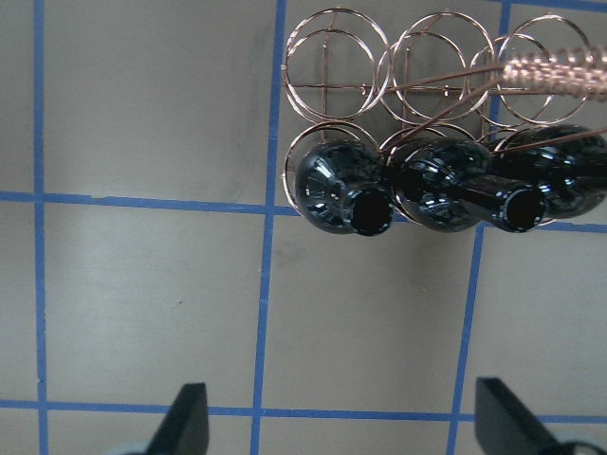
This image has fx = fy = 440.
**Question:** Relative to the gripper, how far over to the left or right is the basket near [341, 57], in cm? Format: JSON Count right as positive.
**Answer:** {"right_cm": 2.5}

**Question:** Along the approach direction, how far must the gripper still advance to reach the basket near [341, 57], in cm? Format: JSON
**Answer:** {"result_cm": 32.8}

